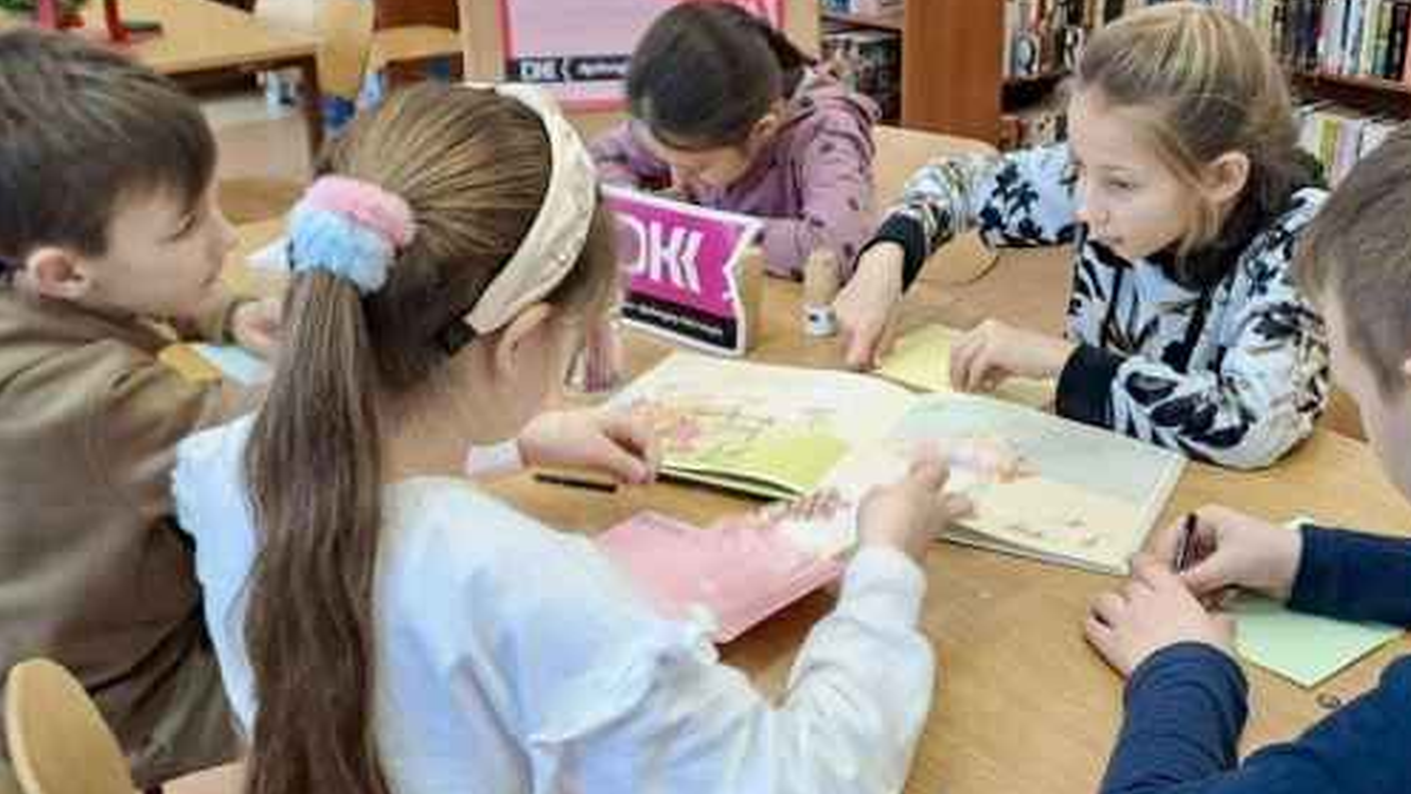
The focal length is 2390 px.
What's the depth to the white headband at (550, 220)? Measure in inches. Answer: The depth is 62.1 in.
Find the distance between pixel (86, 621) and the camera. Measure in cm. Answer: Depth: 202.8 cm.
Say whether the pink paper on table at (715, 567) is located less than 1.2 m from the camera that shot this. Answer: no
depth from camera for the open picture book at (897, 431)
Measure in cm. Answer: The open picture book at (897, 431) sits about 200.2 cm away.
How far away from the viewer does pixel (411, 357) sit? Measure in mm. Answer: 1554 mm from the camera.
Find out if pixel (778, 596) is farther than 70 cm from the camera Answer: yes
